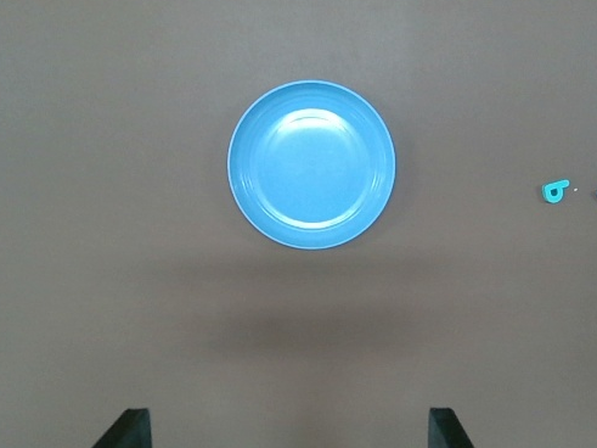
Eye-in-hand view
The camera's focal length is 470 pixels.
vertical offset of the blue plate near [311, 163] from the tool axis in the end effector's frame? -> up: 11.8 centimeters
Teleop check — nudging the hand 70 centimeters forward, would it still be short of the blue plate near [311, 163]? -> no
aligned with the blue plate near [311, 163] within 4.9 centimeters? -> no
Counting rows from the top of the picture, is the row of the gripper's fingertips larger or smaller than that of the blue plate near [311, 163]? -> larger
